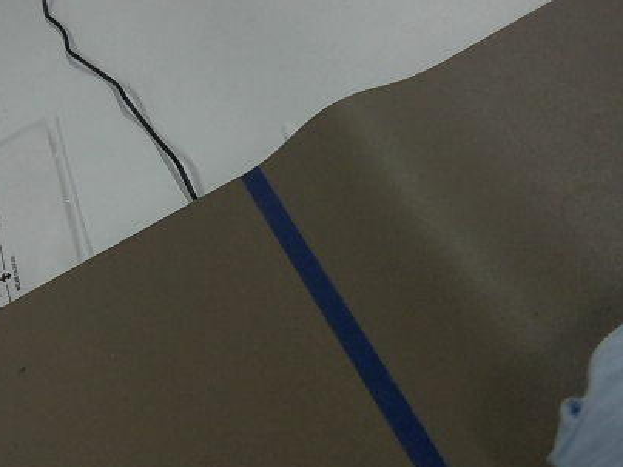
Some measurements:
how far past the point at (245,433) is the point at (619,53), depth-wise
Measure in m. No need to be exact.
0.06 m
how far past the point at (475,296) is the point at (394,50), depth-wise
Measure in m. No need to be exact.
0.24 m
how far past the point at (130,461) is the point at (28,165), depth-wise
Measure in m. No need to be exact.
0.26 m
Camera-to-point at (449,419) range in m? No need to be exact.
0.26 m
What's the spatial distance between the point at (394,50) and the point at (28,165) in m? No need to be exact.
0.28 m
